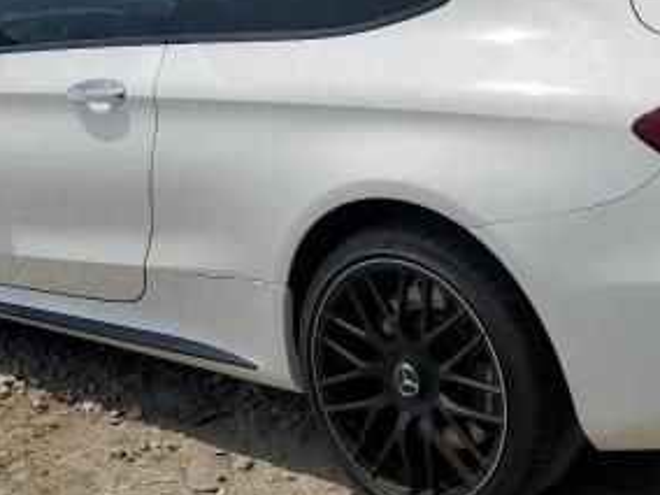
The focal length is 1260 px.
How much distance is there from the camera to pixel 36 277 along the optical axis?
4.01m

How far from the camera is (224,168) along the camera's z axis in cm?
332

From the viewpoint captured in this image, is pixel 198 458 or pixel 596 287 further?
pixel 198 458

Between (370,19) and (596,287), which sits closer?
(596,287)

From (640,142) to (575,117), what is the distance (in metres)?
0.16

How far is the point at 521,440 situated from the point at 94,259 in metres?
1.50

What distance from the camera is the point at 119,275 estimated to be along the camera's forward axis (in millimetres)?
3703

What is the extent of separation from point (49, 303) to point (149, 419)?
18.7 inches

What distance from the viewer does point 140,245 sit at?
3611mm

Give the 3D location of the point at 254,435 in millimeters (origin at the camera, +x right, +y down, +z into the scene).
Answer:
(-221, 556, 3809)

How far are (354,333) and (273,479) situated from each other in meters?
0.60

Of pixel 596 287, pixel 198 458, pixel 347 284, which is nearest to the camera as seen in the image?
pixel 596 287

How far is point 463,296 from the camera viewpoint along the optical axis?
2857 mm

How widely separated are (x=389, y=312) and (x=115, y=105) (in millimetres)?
1083

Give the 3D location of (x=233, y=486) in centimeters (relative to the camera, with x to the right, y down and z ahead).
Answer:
(-26, 65, 351)

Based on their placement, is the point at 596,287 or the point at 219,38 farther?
the point at 219,38

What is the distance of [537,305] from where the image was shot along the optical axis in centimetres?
274

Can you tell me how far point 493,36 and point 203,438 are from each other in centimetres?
160

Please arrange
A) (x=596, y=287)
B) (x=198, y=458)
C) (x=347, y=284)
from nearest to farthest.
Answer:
(x=596, y=287) → (x=347, y=284) → (x=198, y=458)

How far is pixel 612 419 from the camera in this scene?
8.99 feet

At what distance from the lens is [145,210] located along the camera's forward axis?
3567 mm

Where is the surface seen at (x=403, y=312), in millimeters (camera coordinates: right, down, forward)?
(176, 155, 3038)

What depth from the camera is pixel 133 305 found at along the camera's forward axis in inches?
146
